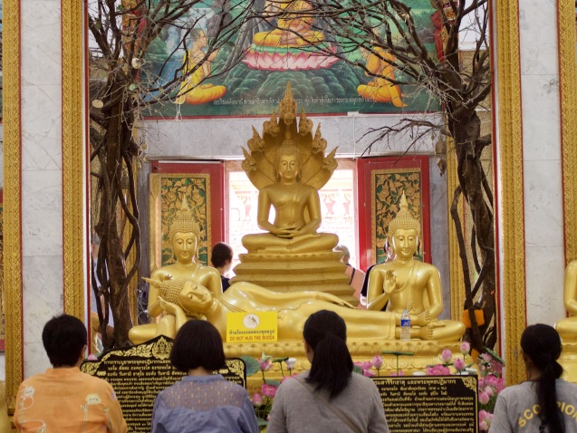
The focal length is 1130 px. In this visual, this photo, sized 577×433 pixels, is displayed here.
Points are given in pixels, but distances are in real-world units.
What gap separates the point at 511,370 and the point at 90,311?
367 cm

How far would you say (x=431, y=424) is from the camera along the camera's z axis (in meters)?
7.35

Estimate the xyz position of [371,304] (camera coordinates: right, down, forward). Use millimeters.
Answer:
(718, 761, 9748)

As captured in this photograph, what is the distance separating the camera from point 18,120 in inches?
382

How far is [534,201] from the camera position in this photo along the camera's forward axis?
32.1 ft

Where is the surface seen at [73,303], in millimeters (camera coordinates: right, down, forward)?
(-1805, 735, 9496)

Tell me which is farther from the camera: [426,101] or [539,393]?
[426,101]

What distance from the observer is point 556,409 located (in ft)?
17.8

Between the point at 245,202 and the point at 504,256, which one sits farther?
the point at 245,202

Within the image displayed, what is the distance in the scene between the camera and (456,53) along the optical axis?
38.6ft

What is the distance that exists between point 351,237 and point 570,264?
6.51m

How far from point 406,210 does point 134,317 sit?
468 centimetres

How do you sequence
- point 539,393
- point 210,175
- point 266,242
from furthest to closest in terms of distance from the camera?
point 210,175
point 266,242
point 539,393

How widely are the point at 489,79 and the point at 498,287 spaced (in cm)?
240

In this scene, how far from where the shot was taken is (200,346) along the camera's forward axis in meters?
5.48

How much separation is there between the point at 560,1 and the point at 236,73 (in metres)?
6.58

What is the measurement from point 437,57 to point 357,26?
359 cm

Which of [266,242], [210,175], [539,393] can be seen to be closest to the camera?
[539,393]

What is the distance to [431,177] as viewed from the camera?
15.6 meters

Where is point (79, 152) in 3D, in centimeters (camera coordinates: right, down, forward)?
(-181, -55, 979)

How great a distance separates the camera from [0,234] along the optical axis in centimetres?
1589

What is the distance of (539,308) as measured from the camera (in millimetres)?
9742

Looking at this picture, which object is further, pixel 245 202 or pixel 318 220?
pixel 245 202
